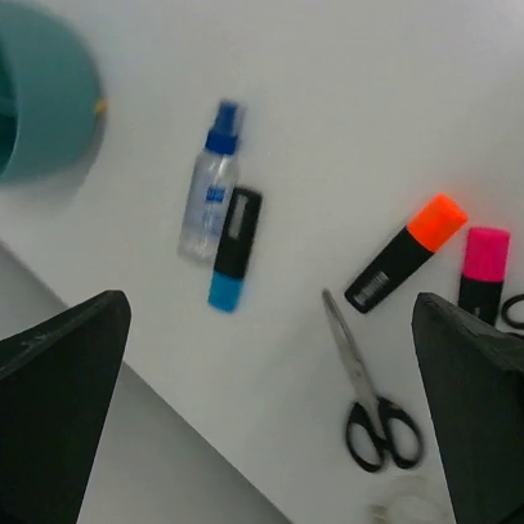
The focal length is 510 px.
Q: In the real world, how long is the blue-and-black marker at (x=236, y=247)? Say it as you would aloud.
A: Ten centimetres.
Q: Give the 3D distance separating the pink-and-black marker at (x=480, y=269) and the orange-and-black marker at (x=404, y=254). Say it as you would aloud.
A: Five centimetres.
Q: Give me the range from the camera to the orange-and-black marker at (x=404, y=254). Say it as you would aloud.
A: Thirty-five centimetres.
